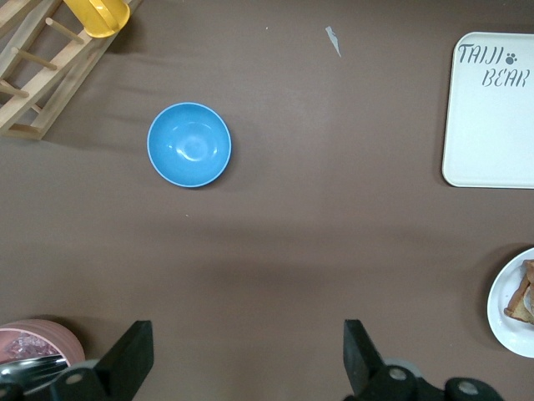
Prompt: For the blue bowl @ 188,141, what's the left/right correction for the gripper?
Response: Left by 13.0 cm.

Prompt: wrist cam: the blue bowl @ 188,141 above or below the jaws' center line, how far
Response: Up by 13.4 cm.

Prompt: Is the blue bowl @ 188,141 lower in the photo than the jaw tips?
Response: No.

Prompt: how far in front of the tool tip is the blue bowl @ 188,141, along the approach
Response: 40.0 cm.

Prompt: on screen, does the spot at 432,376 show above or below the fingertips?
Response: Below.

